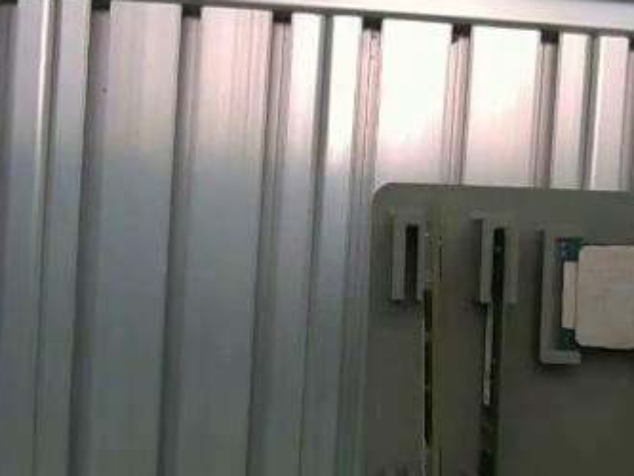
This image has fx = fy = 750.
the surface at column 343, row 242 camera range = 0.33 metres
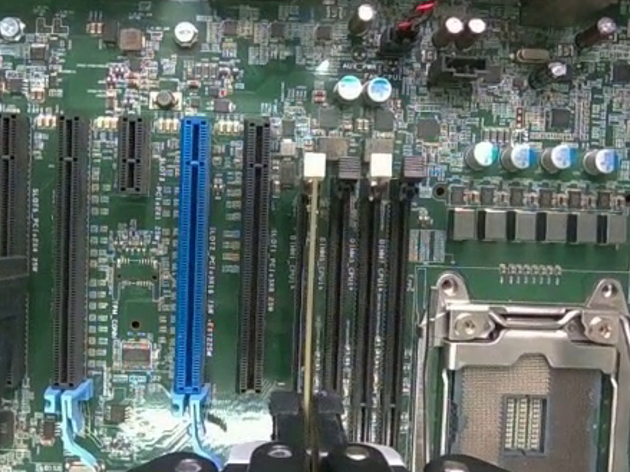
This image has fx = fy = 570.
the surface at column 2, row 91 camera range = 0.18 metres
